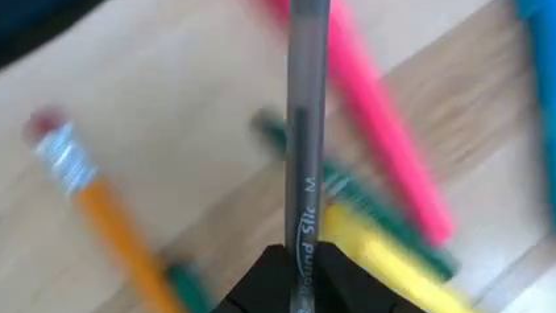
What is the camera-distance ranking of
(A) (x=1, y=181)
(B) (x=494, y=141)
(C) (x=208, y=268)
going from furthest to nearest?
(B) (x=494, y=141)
(C) (x=208, y=268)
(A) (x=1, y=181)

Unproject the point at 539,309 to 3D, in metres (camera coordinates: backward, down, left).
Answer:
(-0.174, 0.063, -0.108)

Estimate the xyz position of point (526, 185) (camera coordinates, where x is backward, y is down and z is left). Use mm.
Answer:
(-162, 11, -93)

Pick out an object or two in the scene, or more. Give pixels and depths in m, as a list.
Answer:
- pink pen [360,95]: 0.128 m
- orange pencil [111,235]: 0.114 m
- grey pen [305,122]: 0.094 m

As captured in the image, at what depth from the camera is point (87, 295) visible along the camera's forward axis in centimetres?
11.5

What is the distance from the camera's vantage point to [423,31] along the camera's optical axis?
0.14 metres

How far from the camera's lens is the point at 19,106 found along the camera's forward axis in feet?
0.34

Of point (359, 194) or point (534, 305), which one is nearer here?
point (359, 194)

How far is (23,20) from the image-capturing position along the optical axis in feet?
0.34

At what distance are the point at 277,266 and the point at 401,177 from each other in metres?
0.06

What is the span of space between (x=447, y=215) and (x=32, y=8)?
5.53 inches

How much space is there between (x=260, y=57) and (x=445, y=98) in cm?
6.5

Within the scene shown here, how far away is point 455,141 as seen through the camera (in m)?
0.15

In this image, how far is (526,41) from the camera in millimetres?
152

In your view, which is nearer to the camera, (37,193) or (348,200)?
(37,193)

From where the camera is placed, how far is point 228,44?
0.12 meters

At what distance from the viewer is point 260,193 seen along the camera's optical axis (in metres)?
0.13

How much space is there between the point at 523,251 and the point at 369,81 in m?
0.10
